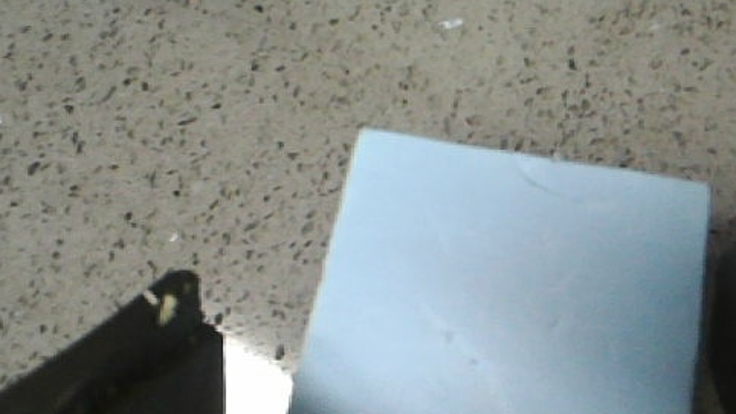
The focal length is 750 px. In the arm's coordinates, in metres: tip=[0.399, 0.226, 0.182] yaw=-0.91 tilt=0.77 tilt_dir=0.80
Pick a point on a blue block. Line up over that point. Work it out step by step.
Blue block: pixel (503, 338)
Spot straight below the gripper: (467, 322)
Error right in the image: about 0.006 m
Error up in the image: about -0.002 m
Image right, in the arm's axes = (cos(yaw), sin(yaw)) = (cos(-0.91), sin(-0.91)) = (0.614, -0.790)
Image up, in the arm's axes = (-sin(yaw), cos(yaw)) = (0.790, 0.614)
Move = error right * image right + error up * image up = 0.006 * (0.614, -0.790) + (-0.002) * (0.790, 0.614) = (0.002, -0.006) m
Goal = tip + move = (0.399, 0.226) + (0.002, -0.006) = (0.401, 0.220) m
Distance to move = sqrt(0.002^2 + (-0.006)^2) = 0.006 m
Lined up before moving (within 0.02 m)? 0.006 < 0.02, so yes
